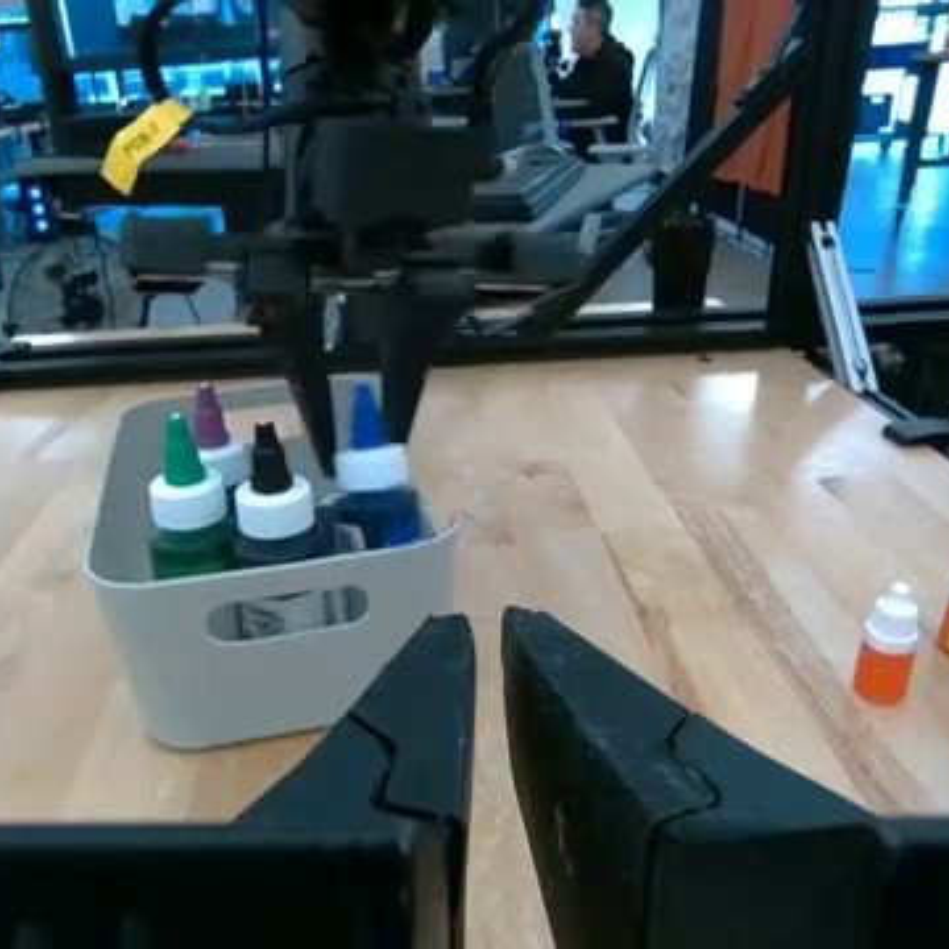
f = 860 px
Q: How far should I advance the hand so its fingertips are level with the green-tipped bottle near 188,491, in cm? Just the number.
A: 18.5
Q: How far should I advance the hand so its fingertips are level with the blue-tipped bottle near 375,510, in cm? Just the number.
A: 20.3
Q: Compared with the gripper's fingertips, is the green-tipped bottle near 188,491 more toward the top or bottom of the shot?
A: top
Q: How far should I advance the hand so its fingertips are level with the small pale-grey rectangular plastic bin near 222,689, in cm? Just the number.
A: 16.6
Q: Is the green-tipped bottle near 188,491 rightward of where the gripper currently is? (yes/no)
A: no
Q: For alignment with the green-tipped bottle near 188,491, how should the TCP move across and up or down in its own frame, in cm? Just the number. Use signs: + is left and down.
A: 8.4, 5.0
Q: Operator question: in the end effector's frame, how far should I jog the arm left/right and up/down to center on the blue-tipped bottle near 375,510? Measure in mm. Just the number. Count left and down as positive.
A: 19, 64
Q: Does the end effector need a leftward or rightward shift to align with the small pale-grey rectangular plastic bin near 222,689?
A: left
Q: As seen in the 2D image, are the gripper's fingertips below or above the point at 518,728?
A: above
